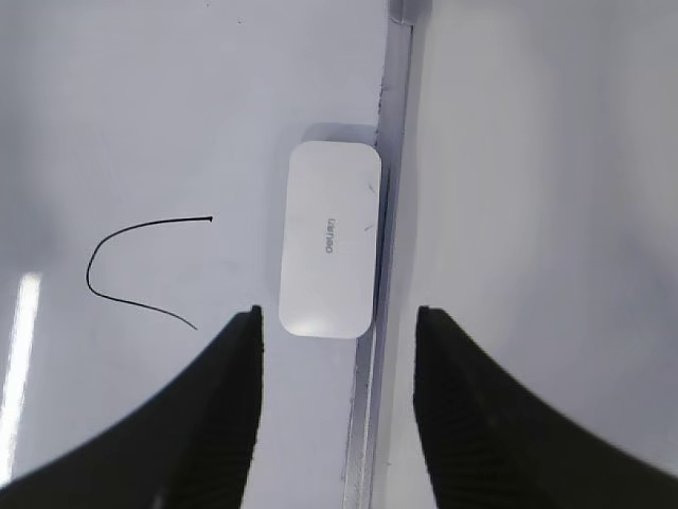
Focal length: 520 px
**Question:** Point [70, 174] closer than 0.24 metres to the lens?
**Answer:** no

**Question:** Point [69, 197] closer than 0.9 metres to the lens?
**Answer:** yes

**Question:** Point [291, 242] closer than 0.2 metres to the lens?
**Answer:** no

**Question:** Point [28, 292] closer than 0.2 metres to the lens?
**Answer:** no

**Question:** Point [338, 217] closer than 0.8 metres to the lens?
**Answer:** yes

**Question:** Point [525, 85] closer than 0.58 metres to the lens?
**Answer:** yes

